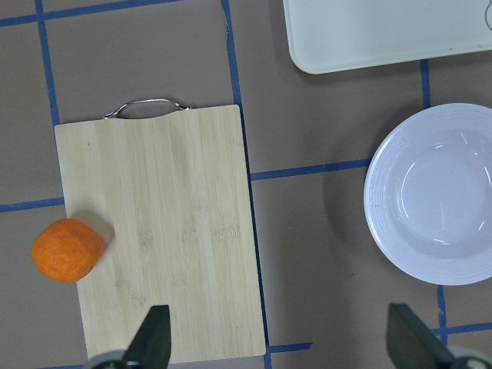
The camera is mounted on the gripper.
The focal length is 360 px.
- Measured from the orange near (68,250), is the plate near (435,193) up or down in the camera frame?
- up
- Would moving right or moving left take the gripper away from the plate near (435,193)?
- left
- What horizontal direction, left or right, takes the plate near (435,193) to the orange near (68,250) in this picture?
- left
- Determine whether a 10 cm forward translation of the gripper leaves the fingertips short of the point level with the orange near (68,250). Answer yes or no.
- yes
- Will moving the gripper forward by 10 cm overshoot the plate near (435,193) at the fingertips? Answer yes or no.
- no
